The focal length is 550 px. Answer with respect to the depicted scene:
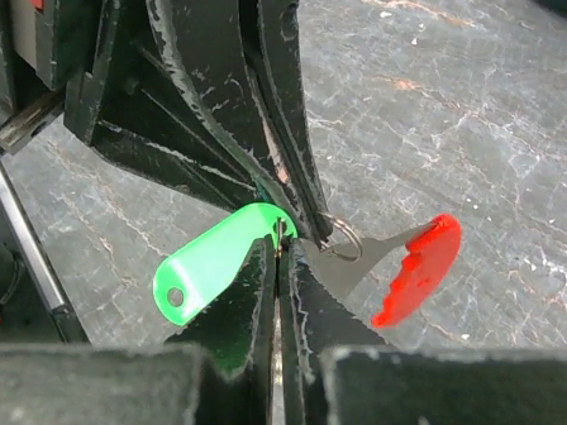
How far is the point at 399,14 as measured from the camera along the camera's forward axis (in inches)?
21.01

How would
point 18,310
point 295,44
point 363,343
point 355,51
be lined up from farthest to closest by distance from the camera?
point 355,51
point 18,310
point 295,44
point 363,343

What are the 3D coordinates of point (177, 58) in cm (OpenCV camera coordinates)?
(-2.0, -2.9, 10.2)

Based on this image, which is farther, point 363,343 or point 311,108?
point 311,108

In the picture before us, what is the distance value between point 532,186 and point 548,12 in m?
0.21

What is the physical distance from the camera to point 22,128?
0.15 meters

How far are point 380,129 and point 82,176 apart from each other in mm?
255

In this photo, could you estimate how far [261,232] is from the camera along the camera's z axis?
0.515 feet

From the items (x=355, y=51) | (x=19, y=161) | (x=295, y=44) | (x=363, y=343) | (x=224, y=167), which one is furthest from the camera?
(x=355, y=51)

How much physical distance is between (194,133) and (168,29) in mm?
61

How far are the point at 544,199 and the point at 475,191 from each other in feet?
0.17

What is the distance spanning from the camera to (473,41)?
50.7 centimetres

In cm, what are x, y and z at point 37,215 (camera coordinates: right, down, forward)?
(-20.1, 0.2, 44.7)

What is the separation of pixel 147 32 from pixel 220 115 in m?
0.02

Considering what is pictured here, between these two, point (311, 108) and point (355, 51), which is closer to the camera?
point (311, 108)

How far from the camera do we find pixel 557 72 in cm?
48.0

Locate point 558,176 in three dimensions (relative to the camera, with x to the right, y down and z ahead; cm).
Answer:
(21.6, -2.9, 42.7)

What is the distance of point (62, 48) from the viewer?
0.10 meters

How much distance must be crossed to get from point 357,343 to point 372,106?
0.42 meters

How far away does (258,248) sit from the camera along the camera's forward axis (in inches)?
5.24

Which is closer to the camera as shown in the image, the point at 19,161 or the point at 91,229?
the point at 91,229

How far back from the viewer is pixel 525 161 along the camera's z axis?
43.6 cm

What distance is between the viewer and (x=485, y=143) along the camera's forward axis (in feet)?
1.47
